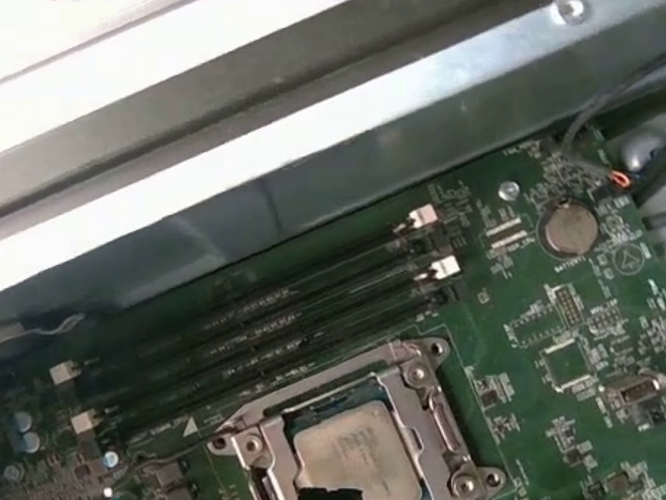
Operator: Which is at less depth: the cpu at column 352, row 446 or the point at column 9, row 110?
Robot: cpu at column 352, row 446
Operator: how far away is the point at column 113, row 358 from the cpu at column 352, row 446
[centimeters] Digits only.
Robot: 10.1
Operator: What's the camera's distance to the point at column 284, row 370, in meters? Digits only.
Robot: 0.225
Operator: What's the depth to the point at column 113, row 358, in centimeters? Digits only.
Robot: 22.4
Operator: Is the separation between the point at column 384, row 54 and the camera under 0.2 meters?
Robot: yes
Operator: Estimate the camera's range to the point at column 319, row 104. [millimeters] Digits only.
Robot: 86
